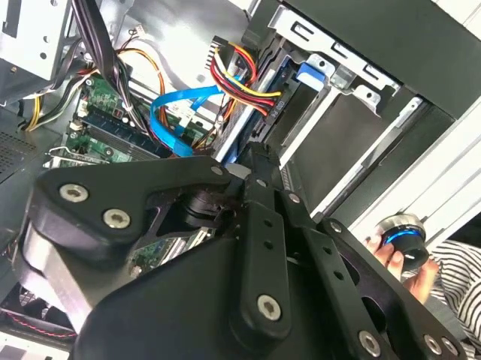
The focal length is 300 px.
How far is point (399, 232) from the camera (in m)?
0.413
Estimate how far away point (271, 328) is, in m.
0.058
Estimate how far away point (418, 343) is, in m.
0.077
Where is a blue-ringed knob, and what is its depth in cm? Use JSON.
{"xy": [403, 240], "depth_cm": 40.5}
